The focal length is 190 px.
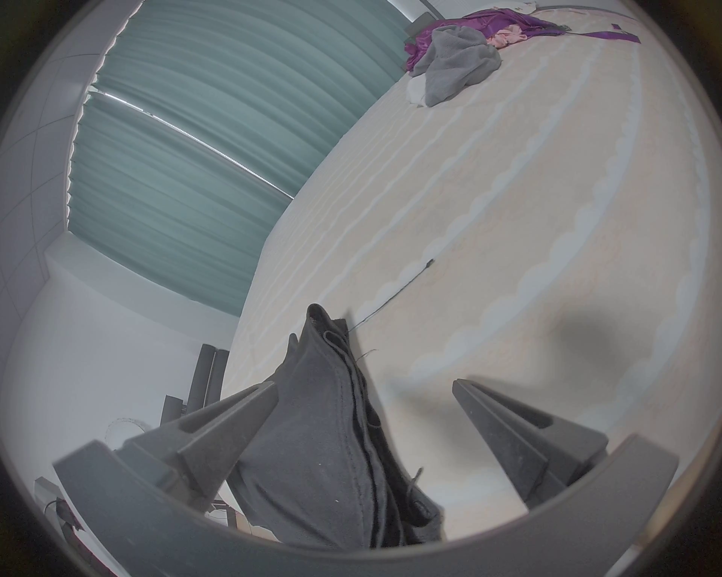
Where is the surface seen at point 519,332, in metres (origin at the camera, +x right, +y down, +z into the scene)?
(0.085, 0.023, 0.086)

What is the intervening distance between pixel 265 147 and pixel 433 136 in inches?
56.52

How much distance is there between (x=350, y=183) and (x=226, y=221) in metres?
1.569

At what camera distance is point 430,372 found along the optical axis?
115mm

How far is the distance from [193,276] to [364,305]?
2334 mm

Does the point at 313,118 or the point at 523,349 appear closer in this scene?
the point at 523,349

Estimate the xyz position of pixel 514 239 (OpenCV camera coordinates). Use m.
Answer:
(0.101, -0.033, 0.105)

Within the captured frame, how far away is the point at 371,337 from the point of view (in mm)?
167

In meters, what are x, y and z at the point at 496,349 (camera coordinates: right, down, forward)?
(0.075, 0.033, 0.092)

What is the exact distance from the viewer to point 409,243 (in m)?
0.181

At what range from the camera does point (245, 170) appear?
119.3 centimetres

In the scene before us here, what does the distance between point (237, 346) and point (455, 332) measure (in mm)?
714

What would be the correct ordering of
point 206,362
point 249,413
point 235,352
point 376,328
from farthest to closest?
1. point 206,362
2. point 235,352
3. point 376,328
4. point 249,413

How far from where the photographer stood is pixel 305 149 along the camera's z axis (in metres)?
1.205

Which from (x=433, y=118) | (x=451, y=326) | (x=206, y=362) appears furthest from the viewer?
(x=206, y=362)

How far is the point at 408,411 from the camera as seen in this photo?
113mm

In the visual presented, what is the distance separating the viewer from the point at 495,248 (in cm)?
11.4

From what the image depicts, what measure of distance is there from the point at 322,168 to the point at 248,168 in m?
0.769

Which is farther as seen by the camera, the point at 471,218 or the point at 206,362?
the point at 206,362

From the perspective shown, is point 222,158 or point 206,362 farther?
point 206,362

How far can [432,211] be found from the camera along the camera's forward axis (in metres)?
0.174

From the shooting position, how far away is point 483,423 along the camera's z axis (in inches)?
2.50

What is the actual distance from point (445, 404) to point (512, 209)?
0.139m
